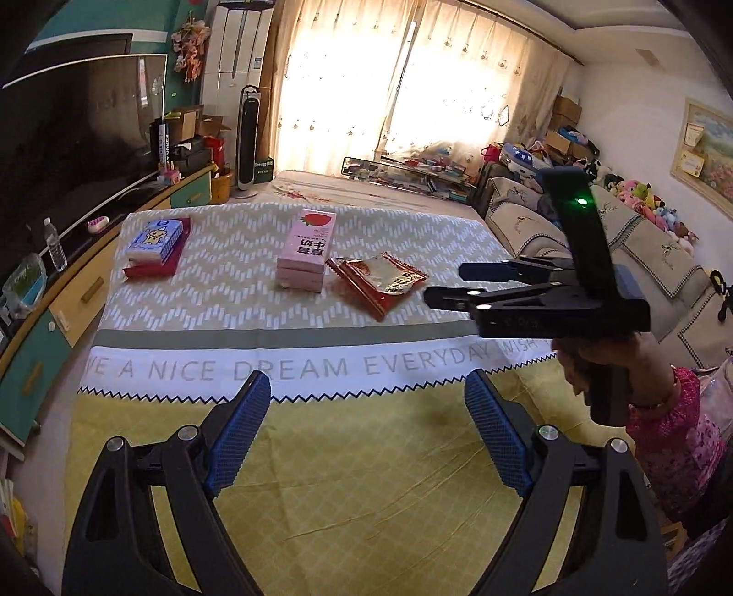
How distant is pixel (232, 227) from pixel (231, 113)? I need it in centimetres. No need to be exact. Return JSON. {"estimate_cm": 217}
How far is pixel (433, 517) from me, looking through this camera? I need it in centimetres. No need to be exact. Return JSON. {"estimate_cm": 15}
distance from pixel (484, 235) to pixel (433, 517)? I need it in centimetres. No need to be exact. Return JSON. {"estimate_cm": 46}
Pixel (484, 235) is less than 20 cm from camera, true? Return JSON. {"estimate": false}
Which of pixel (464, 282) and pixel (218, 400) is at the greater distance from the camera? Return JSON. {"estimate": "pixel (464, 282)"}
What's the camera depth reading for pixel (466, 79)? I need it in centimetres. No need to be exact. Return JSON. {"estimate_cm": 193}
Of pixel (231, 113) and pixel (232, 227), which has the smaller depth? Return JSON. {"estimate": "pixel (232, 227)"}
